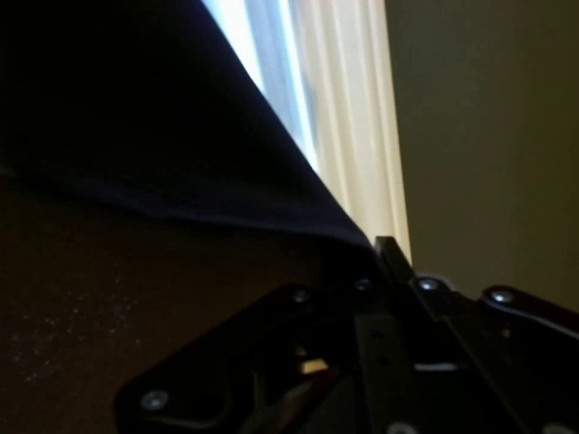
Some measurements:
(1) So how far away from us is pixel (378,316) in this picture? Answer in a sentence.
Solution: The depth at pixel (378,316) is 10.4 cm.
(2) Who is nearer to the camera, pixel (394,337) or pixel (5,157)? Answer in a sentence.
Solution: Looking at pixel (394,337) and pixel (5,157), what sits nearer the lens is pixel (394,337).
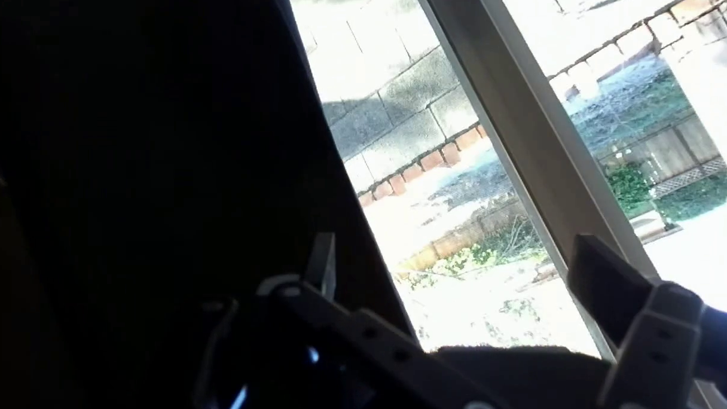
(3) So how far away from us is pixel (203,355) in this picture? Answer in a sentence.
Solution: The depth at pixel (203,355) is 9.1 cm.
